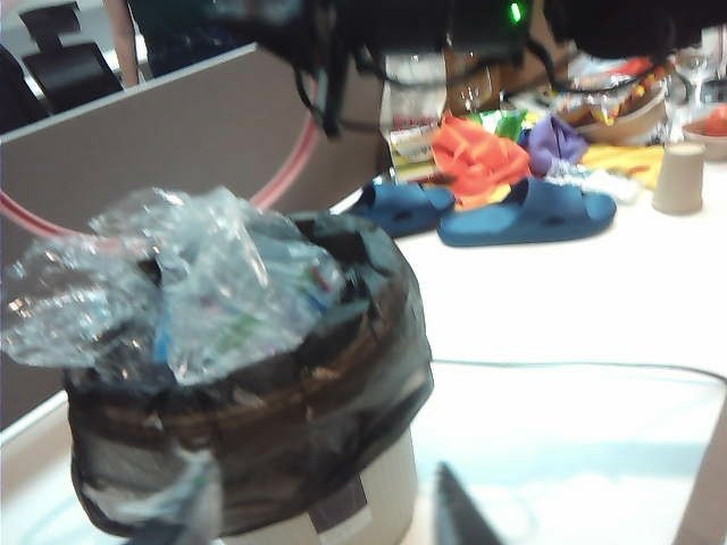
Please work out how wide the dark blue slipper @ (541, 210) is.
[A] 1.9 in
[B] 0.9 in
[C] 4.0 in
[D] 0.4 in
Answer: C
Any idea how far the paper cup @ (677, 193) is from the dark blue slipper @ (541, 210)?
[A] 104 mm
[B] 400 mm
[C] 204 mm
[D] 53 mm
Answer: C
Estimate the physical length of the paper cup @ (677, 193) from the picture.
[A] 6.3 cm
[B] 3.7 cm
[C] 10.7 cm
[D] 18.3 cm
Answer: C
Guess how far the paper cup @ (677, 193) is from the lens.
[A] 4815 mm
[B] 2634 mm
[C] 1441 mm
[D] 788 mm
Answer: D
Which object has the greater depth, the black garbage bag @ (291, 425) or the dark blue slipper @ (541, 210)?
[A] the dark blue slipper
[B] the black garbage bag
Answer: A
